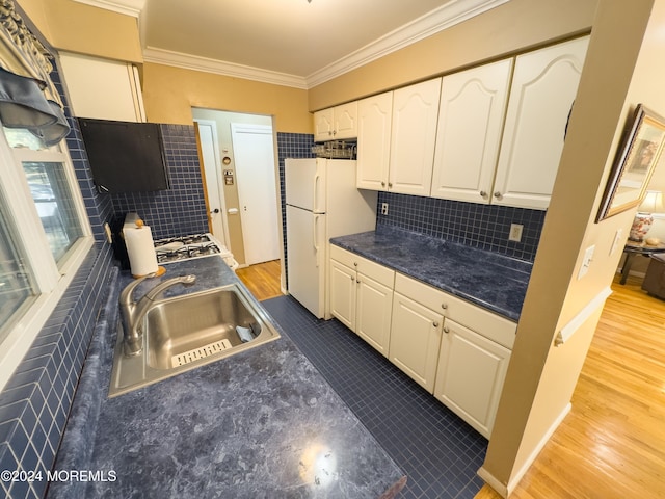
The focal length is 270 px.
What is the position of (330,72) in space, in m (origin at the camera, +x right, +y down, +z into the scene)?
(-0.01, -1.61, 2.46)

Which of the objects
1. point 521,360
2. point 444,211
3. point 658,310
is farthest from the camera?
point 658,310

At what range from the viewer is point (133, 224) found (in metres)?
1.69

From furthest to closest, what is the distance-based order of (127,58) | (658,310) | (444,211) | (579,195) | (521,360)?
(658,310)
(444,211)
(127,58)
(521,360)
(579,195)

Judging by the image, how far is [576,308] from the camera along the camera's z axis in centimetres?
114

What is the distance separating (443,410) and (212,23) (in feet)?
9.39

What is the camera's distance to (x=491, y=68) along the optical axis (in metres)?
1.48

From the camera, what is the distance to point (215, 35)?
6.11 feet

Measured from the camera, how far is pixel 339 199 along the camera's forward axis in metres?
2.47

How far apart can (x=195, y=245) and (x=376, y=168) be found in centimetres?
161

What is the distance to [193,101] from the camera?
2.31 metres

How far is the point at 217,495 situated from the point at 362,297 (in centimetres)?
178

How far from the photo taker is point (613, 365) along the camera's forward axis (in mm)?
2152

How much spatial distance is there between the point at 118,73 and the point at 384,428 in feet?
8.45

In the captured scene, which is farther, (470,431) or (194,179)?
(194,179)

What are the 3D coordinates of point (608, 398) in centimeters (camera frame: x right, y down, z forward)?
(189, 102, 186)

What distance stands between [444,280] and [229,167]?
3172 mm

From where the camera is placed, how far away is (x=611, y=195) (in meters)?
0.91

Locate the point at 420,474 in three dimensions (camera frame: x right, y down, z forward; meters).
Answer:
(0.45, 1.16, 1.40)

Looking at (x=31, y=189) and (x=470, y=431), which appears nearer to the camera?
(x=31, y=189)

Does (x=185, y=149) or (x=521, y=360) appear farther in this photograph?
(x=185, y=149)

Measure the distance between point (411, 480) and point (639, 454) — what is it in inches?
51.7

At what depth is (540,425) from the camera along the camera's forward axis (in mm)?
1372
